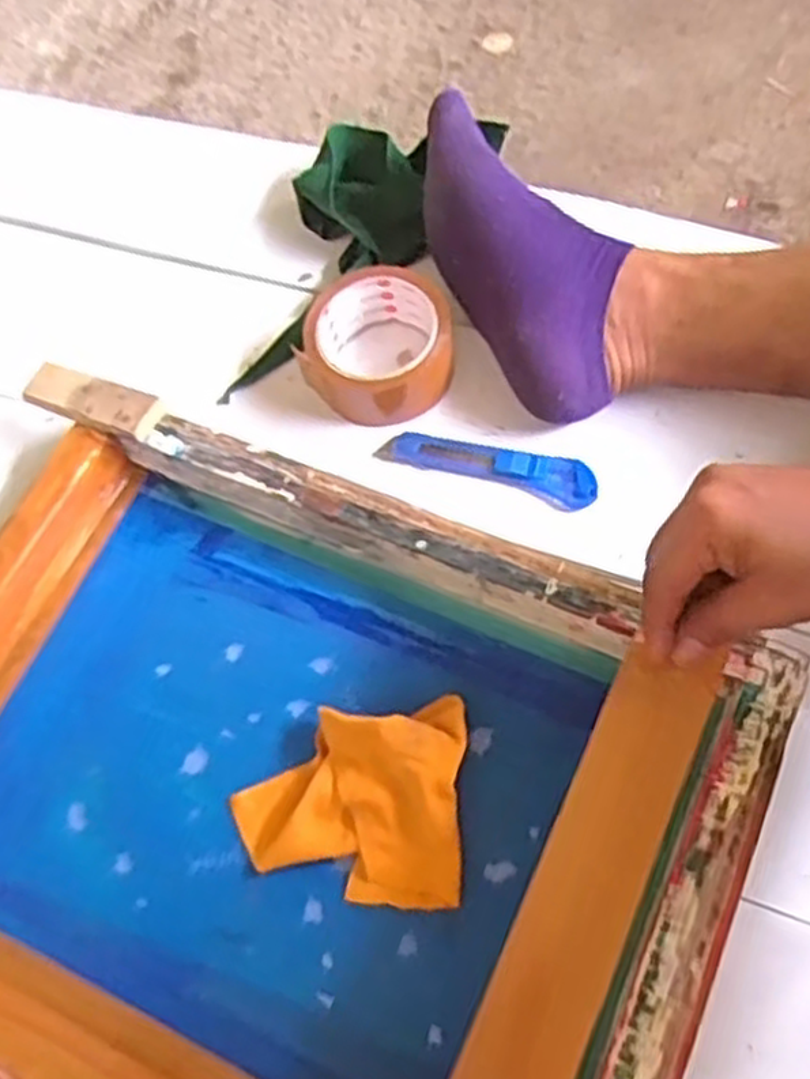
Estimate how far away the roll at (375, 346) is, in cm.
64.6
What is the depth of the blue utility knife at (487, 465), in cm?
62.7
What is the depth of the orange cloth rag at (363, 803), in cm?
53.0
